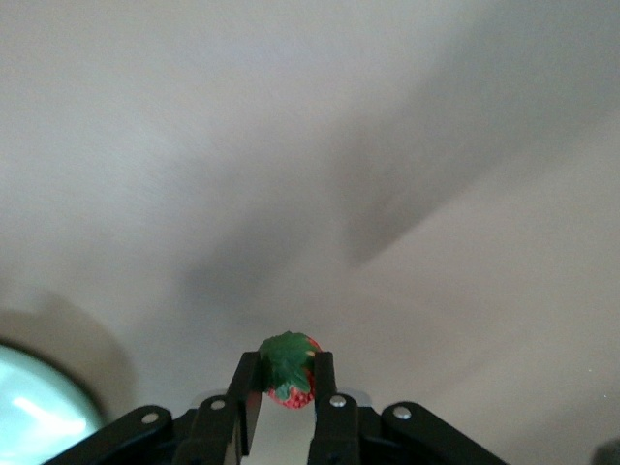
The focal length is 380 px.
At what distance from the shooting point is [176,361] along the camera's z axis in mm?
294

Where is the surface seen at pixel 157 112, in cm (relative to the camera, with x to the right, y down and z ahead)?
(-8.7, -6.8, 21.0)

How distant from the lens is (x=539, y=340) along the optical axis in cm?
27.2

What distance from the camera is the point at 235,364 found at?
292 millimetres

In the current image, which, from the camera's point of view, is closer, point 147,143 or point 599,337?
point 147,143

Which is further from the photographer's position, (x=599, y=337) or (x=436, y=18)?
(x=599, y=337)

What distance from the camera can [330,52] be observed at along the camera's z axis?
0.632 ft

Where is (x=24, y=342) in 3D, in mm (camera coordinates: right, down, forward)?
(-226, 85, 292)

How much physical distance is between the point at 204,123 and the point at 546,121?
19.0cm

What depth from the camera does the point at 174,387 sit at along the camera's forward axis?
12.10 inches

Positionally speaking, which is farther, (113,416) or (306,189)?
(113,416)

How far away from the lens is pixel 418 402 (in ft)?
1.00

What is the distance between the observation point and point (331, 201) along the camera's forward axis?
230 millimetres

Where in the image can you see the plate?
(24, 406)

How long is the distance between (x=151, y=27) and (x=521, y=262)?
25.8 centimetres

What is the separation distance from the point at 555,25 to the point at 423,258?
142 mm

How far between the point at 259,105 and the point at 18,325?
9.91 inches

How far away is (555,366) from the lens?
283 mm
